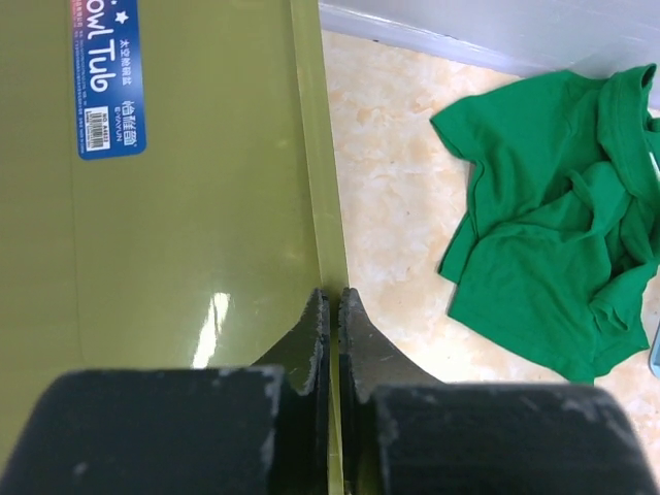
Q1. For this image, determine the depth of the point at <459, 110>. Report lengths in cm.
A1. About 44.9 cm.

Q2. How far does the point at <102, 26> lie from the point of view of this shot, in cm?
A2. About 19.5 cm.

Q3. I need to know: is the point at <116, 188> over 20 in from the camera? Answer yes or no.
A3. No.

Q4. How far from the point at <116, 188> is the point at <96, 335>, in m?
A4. About 0.069 m.

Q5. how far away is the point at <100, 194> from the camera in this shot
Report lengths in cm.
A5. About 18.9 cm.

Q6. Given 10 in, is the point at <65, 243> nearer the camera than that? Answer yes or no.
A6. Yes.

